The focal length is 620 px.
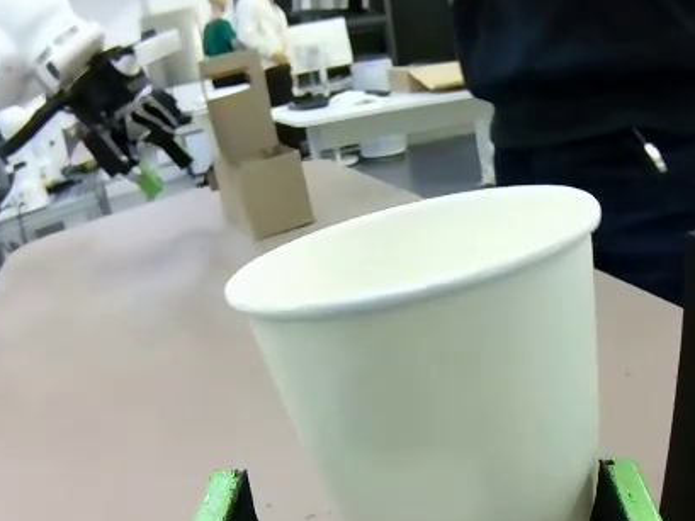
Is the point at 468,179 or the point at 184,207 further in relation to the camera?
the point at 468,179

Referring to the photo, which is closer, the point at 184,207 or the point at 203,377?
the point at 203,377

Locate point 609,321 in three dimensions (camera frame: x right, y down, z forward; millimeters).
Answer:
(187, 41, 415)

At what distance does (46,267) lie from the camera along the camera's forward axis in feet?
2.73

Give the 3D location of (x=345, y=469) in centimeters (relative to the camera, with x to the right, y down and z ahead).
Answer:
(-0.1, 4.0, 11.6)

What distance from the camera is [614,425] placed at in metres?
0.31

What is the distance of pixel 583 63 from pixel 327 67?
4774mm

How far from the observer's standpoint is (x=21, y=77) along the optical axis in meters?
0.65

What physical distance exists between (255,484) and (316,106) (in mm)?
1876

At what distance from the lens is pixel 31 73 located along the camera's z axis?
64.9cm

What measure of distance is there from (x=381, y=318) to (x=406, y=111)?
74.02 inches

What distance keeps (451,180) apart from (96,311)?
4.00 metres

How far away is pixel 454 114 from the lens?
1968 mm

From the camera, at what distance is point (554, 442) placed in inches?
4.32

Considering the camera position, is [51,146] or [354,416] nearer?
[354,416]

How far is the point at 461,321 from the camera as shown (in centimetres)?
9.4

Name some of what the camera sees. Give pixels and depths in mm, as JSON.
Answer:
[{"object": "cup", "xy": [434, 447], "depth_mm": 105}]

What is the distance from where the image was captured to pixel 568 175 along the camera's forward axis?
59.9cm
